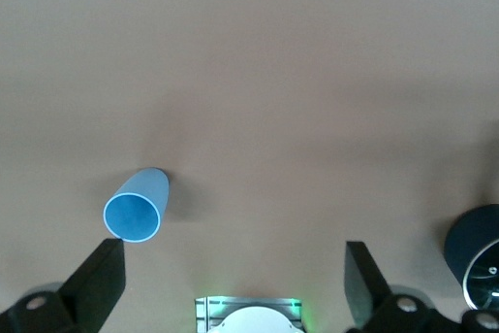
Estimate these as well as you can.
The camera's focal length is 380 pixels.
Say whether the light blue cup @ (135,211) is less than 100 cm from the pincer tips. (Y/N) Y
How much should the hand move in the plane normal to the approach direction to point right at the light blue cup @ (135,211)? left by 17.9 cm and down by 13.4 cm
